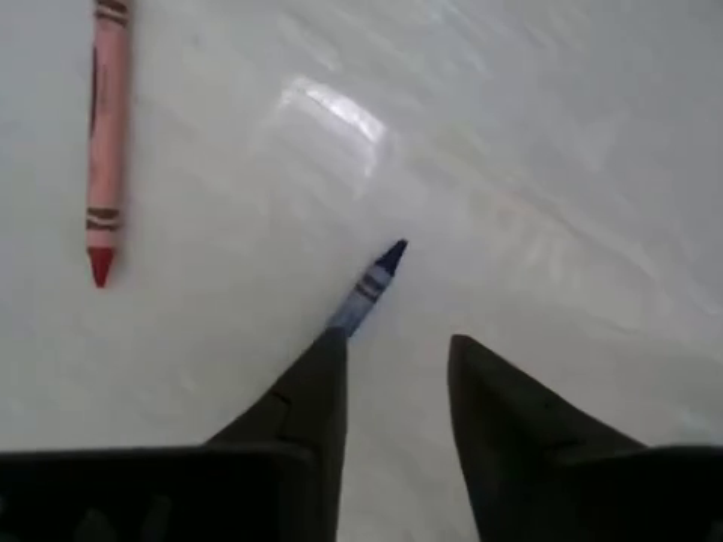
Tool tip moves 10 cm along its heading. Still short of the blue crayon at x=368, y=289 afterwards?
no
